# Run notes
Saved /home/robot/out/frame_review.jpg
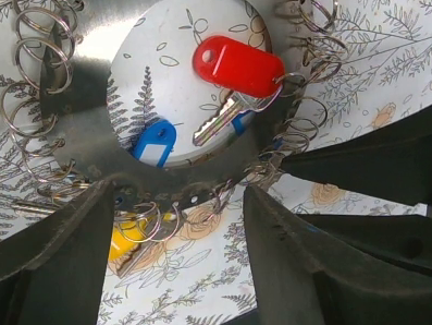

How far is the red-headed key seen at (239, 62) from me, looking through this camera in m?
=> 0.199 m
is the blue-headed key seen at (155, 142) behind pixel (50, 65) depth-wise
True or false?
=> true
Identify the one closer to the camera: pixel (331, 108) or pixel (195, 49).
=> pixel (195, 49)
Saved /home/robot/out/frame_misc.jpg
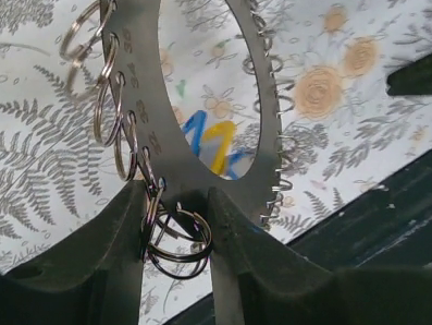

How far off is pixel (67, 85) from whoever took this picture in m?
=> 0.265 m
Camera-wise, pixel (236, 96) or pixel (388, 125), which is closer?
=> pixel (236, 96)
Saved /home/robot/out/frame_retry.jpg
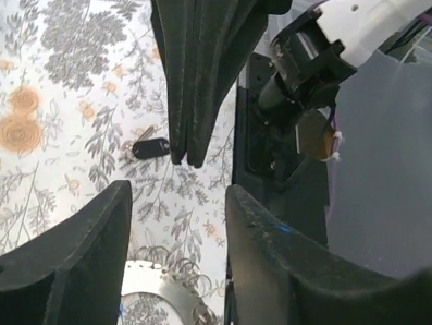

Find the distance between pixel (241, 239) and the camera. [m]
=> 0.107 m
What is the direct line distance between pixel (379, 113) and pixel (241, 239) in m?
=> 0.628 m
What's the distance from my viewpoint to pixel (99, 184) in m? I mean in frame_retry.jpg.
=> 0.425 m
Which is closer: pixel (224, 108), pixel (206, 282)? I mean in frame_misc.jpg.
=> pixel (224, 108)
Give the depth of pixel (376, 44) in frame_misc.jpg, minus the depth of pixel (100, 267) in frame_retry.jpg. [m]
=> 0.238 m
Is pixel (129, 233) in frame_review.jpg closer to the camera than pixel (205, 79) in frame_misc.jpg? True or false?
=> true
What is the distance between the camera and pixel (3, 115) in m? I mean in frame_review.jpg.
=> 0.159 m
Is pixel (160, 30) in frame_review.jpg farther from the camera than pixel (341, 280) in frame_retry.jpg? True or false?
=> true
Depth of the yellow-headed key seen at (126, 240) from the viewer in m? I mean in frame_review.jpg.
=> 0.229 m
